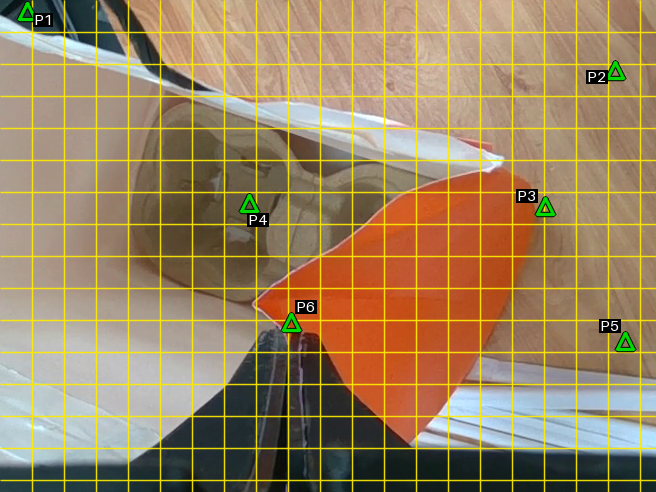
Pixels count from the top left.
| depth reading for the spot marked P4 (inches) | 16.0 |
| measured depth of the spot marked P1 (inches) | 19.0 |
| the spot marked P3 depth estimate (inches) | 14.4 |
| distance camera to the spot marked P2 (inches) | 13.9 |
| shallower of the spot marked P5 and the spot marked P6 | spot marked P6 |
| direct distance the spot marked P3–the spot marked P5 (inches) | 3.2 |
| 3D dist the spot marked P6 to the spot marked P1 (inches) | 17.5 |
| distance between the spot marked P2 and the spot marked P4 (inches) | 8.4 |
